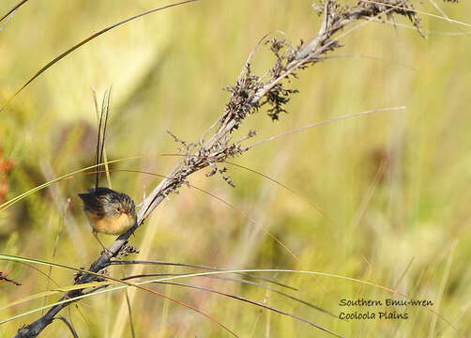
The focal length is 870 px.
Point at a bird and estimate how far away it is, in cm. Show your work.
Position in the image: (106, 199)
Opposite edges: (106, 92), (108, 252)
Span in pixels = √((108 - 106)² + (252 - 92)²) = 160 px
True span ≈ 13.0 cm
Distance = focal length · true span / span in pixels = 870 · 13.0 / 160 = 70.7 cm
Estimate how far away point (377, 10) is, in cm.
76.6
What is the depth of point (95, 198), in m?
0.736
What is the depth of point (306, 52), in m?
0.742
